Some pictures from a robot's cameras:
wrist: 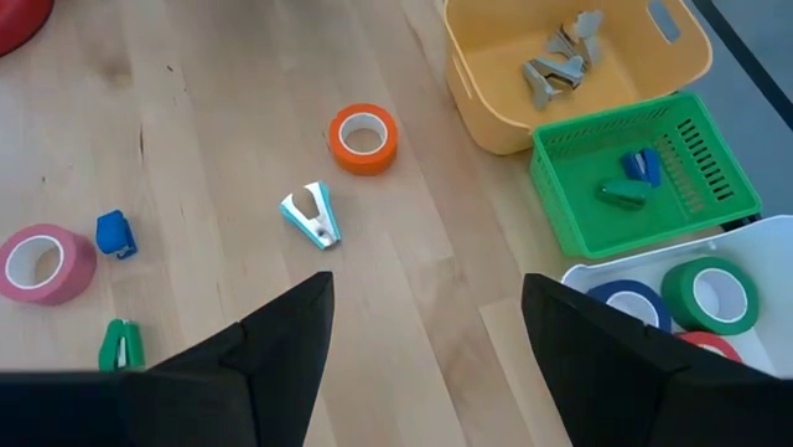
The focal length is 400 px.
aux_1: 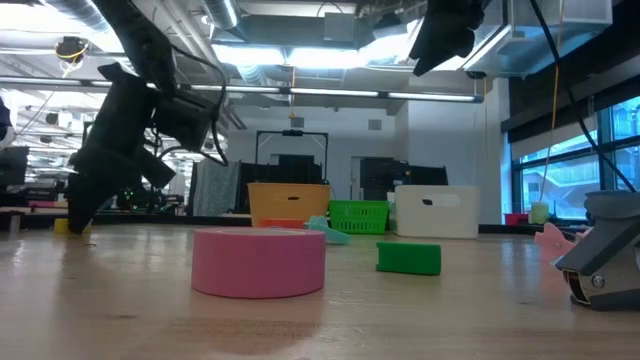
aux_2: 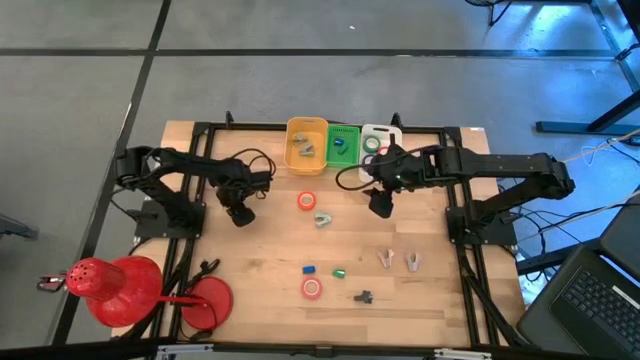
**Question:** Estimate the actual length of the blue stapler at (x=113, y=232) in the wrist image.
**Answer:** 3.9 centimetres

